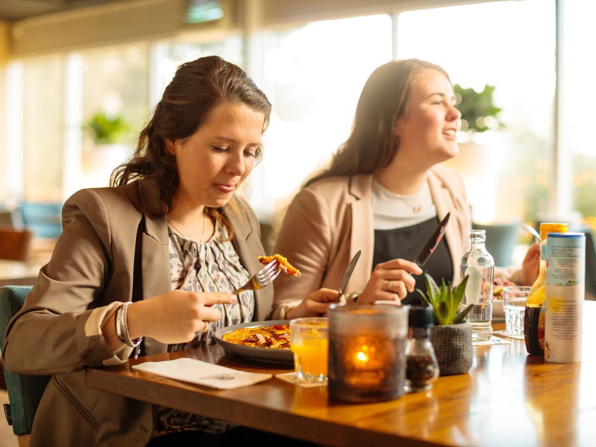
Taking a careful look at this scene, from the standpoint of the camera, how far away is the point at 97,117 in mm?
8300

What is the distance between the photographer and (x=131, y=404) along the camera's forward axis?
1.30 metres

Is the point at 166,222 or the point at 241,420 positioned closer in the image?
the point at 241,420

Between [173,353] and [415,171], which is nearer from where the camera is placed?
[173,353]

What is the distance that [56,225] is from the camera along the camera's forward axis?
27.7 feet

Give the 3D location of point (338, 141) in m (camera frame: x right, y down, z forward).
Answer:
(0.39, -0.78, 6.61)

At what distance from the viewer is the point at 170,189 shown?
5.22ft

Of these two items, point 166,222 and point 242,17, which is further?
point 242,17

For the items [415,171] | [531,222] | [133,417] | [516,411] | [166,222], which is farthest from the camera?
[531,222]

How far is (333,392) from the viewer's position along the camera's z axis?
1.00 m

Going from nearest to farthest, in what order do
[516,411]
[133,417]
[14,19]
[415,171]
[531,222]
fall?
[516,411], [133,417], [415,171], [531,222], [14,19]

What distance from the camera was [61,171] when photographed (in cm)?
950

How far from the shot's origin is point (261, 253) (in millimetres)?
1829

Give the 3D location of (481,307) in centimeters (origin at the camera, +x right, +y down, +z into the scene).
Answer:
(40, 18, 151)

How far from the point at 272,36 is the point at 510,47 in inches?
99.4

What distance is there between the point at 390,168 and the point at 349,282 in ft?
1.40

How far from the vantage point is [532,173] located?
562 centimetres

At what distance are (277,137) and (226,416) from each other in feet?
20.0

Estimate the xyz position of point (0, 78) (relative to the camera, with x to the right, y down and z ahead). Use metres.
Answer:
(-4.21, -2.05, 9.87)

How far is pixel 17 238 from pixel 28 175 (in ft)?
22.6

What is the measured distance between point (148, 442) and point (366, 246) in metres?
1.05

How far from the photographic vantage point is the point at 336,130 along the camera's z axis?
263 inches

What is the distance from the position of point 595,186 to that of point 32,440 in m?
4.94
